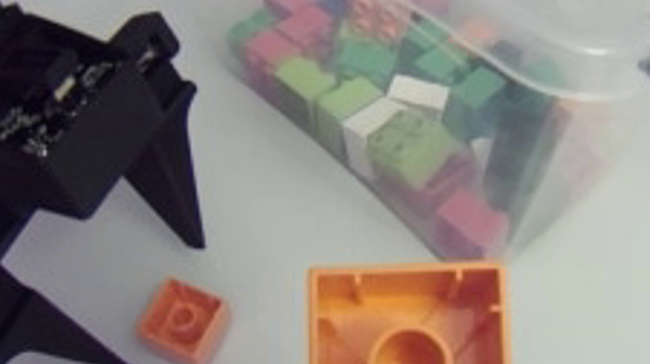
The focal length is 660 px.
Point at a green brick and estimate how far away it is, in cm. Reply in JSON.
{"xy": [411, 145], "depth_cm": 28.6}
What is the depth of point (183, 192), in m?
0.27
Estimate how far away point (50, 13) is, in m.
0.43
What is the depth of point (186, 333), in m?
0.28
